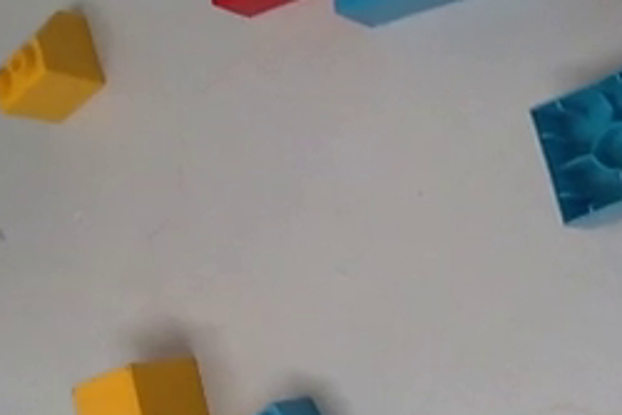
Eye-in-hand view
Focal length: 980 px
Q: Is the gripper opening of 2.9 in too narrow to fit around the yellow lego at column 51, row 75? Return a boolean.
A: false
Q: Which direction must the yellow lego at column 51, row 75 be moved, horizontally, to be centred in the photograph?
A: right
